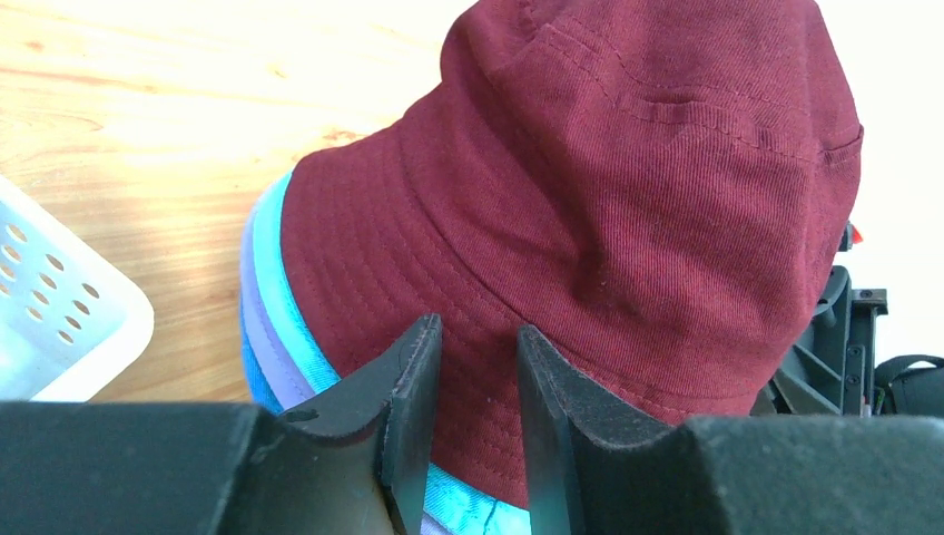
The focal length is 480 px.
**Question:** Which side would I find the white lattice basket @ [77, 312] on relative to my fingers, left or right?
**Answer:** Left

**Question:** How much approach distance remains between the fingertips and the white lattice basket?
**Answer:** Approximately 0.9 inches

